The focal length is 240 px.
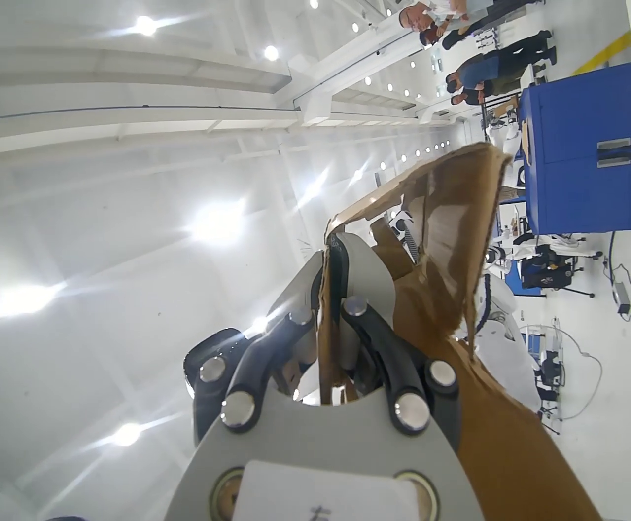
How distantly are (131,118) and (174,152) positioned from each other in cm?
76.6

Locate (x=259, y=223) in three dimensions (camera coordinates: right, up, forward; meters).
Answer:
(-1.167, 0.446, 4.265)

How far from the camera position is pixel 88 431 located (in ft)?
8.204

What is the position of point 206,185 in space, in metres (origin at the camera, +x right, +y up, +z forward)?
(-1.929, 1.028, 3.804)

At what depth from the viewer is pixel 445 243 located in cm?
13.0

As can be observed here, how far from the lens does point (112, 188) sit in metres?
2.996

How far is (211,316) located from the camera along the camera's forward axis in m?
3.598

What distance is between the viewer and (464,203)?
11.5 centimetres

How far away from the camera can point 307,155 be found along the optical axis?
16.982 ft

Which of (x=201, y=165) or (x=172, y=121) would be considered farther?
(x=201, y=165)

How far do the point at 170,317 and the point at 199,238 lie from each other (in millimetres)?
1243

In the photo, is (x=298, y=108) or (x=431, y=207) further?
(x=298, y=108)

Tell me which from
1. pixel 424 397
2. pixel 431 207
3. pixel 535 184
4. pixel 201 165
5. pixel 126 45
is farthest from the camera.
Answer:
pixel 201 165

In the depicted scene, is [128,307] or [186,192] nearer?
[128,307]

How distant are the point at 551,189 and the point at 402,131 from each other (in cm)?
744.9

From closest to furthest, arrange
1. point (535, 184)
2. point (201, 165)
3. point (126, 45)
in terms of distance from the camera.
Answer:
point (535, 184) < point (126, 45) < point (201, 165)

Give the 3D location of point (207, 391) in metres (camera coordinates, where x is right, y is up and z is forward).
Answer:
(-0.034, -0.042, 0.066)

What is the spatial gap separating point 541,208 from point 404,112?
24.719 ft

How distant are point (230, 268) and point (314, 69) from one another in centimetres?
392.9

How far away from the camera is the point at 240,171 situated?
418.5cm

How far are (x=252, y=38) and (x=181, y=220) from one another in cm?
327.0

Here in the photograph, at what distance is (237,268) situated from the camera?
12.935 feet

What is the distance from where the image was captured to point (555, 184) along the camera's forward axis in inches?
37.64
